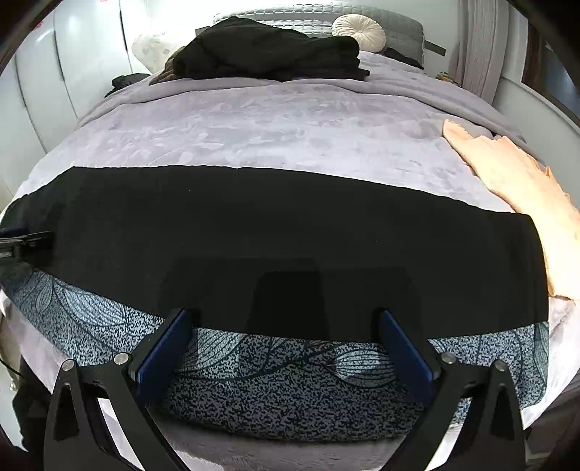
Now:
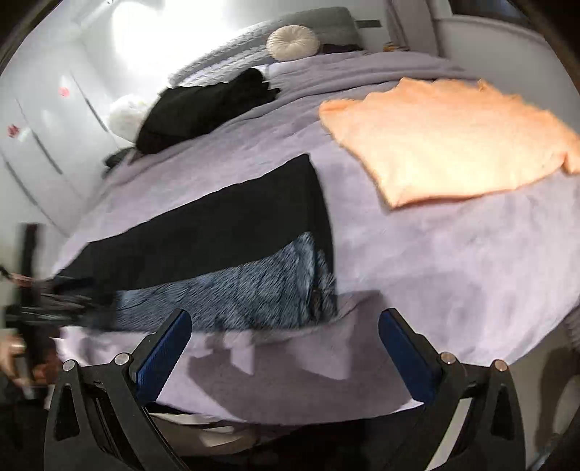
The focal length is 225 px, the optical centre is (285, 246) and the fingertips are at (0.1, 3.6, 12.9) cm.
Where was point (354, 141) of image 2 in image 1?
[510, 195]
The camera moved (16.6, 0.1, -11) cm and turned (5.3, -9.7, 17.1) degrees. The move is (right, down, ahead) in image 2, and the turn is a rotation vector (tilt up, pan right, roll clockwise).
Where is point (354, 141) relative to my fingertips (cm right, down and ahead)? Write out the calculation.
Same point in image 1: (510, 195)
Lens distortion: too large to triangulate
Depth ≈ 22.7 cm
Right of the camera ≈ 7.9 cm
Down from the camera ≈ -12.0 cm
Offset = (right, down, depth) − fingertips = (7.9, -12.0, 22.7) − (0.1, 3.6, 12.9) = (7.8, -15.6, 9.8) cm
Between the fingers? no
